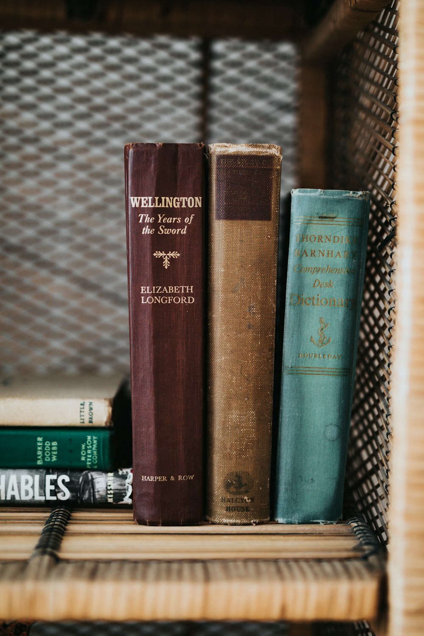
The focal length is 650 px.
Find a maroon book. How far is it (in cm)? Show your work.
Pixel: (166, 330)
Endpoints: (163, 146), (169, 525)
Size in the image = √((169 - 163)² + (525 - 146)²) = 379 px
True size ≈ 23.8 cm
Distance from the camera = focal length × true size / size in the image = 650 × 23.8 / 379 = 40.8 cm
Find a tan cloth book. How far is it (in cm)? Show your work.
Pixel: (242, 329)
Endpoints: (237, 523), (244, 143)
Size in the image = √((244 - 237)² + (523 - 143)²) = 380 px
True size ≈ 24.0 cm
Distance from the camera = focal length × true size / size in the image = 650 × 24.0 / 380 = 41.1 cm
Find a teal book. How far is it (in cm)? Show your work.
Pixel: (320, 352)
Endpoints: (305, 523), (330, 192)
Size in the image = √((330 - 305)² + (523 - 192)²) = 332 px
True size ≈ 21.4 cm
Distance from the camera = focal length × true size / size in the image = 650 × 21.4 / 332 = 41.9 cm
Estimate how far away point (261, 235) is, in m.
0.407
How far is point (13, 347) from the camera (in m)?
0.561
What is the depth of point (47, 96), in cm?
54.9
